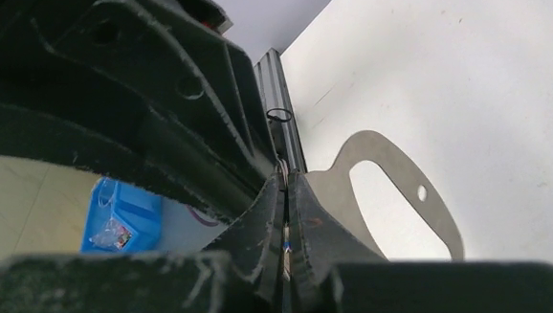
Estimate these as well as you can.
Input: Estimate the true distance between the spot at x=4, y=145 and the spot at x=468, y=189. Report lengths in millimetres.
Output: 363
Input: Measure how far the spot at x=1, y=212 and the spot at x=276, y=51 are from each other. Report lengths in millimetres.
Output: 2414
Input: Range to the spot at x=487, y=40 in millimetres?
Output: 422
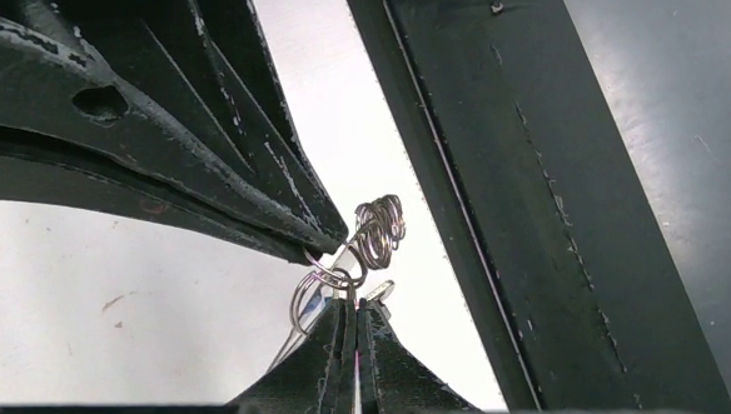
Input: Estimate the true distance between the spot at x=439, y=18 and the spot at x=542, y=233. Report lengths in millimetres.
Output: 183
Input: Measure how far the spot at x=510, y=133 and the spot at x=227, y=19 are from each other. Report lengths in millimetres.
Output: 302
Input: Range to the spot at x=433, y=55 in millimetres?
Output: 423
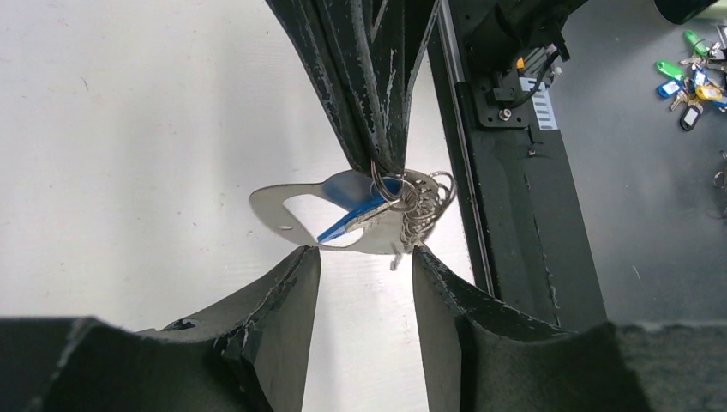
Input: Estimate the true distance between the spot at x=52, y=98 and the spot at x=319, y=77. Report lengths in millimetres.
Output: 348
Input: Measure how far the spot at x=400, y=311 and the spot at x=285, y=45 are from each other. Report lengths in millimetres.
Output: 296
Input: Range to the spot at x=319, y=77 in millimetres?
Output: 101
